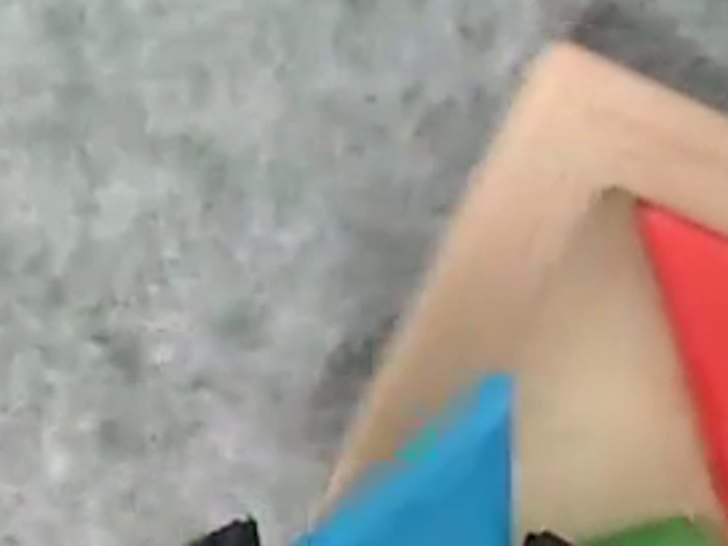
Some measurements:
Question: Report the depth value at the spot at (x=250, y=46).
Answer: The depth is 122 mm.

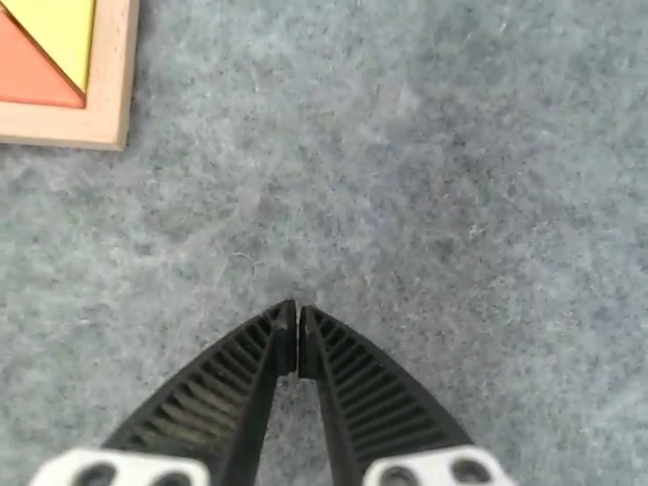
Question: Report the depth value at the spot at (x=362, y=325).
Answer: The depth is 137 mm.

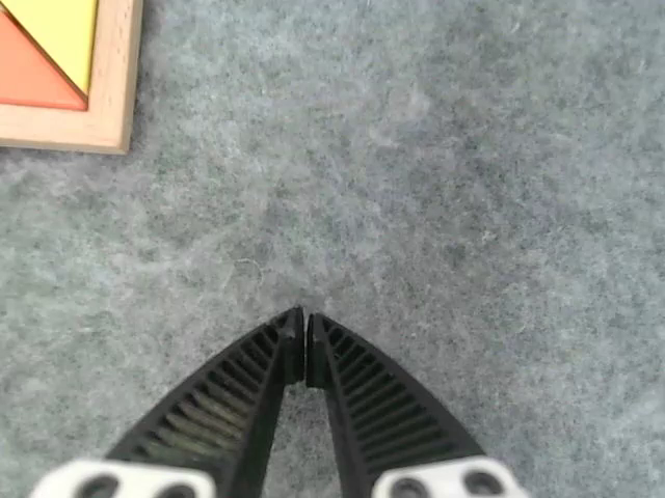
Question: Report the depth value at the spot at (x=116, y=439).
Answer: The depth is 127 mm.

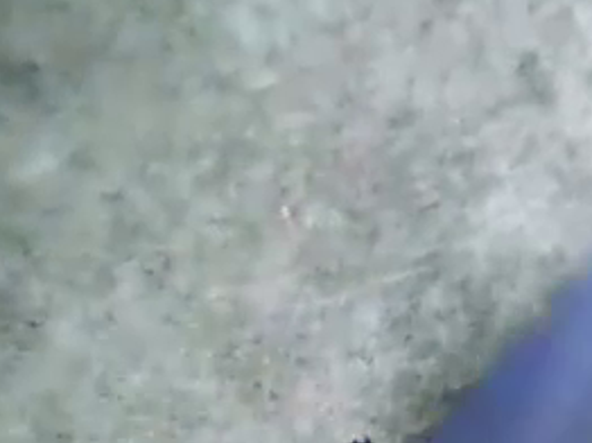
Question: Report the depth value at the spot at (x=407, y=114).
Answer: The depth is 108 mm.

